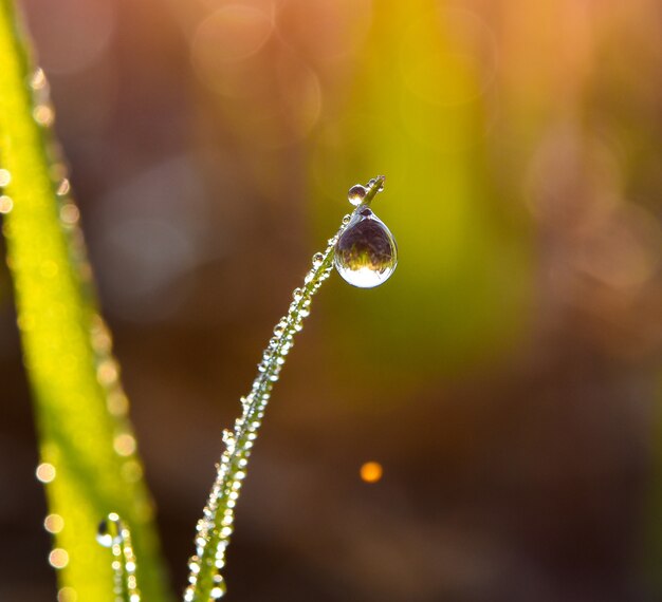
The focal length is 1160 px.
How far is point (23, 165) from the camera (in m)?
0.061
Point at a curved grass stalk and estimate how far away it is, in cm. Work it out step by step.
Position in the image: (247, 430)
Edge pixels: (187, 601), (381, 176)
Size in the image = sqrt((381 - 187)^2 + (601 - 176)^2) = 467 px
Real size: about 2.1 cm
Distance = focal length * real size / size in the image = 1160 * 2.1 / 467 = 5.2 cm
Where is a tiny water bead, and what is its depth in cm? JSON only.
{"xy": [366, 250], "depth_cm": 5.2}
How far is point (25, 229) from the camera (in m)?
0.061
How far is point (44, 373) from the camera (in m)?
0.062
